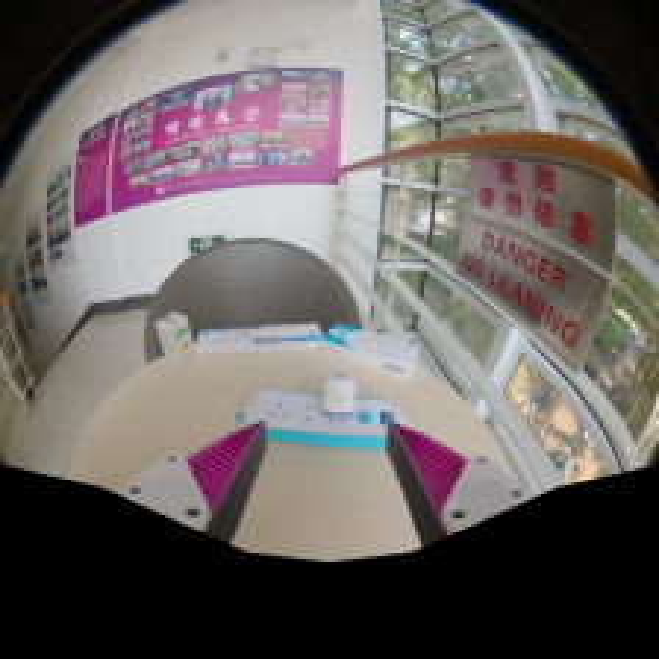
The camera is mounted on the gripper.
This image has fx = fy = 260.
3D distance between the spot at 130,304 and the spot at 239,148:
187 cm.
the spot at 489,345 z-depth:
166 cm.
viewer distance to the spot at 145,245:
184 cm.
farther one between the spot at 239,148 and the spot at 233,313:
The spot at 239,148.
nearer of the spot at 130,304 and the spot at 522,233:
The spot at 522,233.
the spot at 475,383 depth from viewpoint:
48 cm.
